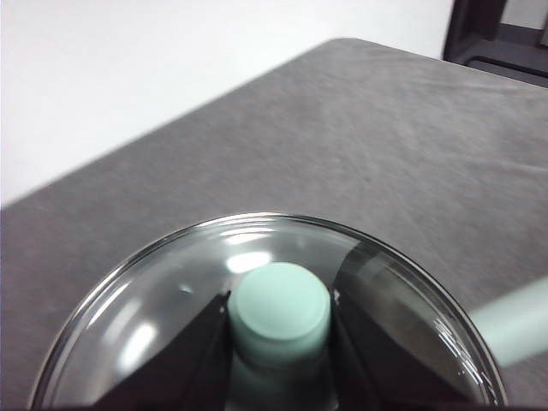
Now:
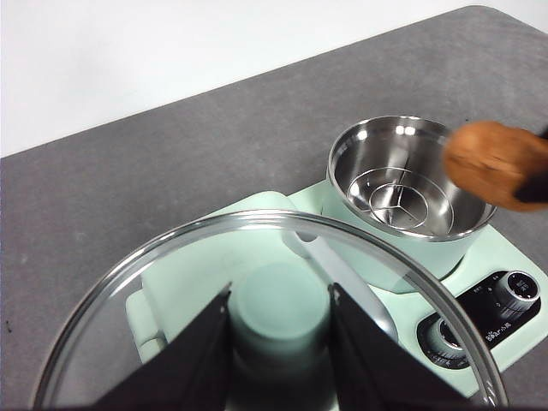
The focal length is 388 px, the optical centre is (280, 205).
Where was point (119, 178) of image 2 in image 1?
out of view
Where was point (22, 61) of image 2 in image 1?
out of view
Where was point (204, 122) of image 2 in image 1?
out of view
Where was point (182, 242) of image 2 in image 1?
moved
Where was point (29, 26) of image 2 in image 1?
out of view
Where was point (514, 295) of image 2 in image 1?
out of view
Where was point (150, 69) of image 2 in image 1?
out of view
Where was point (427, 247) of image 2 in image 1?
out of view
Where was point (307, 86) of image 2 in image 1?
[139, 177]
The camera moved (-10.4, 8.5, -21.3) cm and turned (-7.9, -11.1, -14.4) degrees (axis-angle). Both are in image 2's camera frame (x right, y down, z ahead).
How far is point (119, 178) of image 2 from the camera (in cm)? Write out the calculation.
Match in image 1: out of view, so can't triangulate
Depth ≈ 54.2 cm
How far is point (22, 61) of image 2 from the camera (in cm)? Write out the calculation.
Match in image 1: out of view, so can't triangulate
Depth ≈ 49.3 cm
